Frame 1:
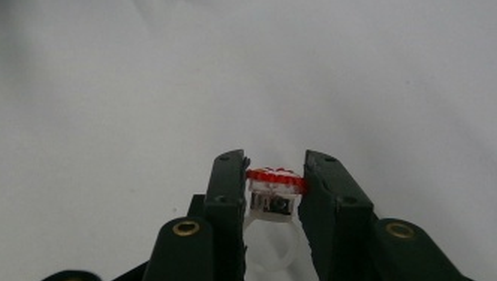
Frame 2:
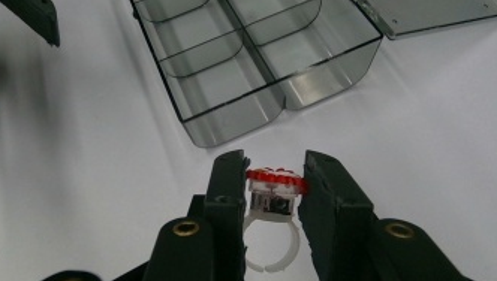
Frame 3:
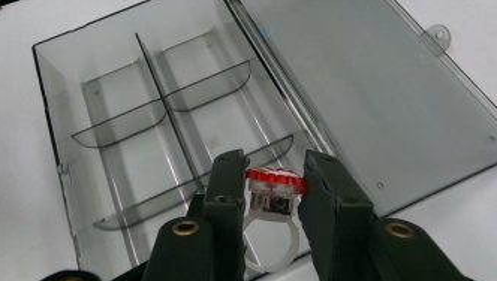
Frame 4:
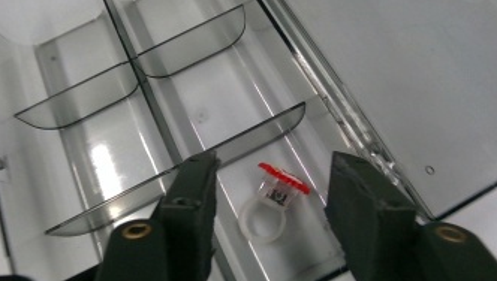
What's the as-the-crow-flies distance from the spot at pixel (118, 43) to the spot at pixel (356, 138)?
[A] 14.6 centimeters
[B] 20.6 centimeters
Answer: [A]
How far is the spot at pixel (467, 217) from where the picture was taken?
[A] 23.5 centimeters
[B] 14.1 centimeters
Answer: [B]
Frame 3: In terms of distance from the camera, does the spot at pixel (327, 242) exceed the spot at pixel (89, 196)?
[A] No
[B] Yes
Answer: [A]
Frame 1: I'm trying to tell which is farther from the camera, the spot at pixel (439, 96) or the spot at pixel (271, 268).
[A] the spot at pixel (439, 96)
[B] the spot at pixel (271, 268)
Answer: [A]
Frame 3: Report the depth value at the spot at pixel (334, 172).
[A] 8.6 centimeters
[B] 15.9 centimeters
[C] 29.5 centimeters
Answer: [A]
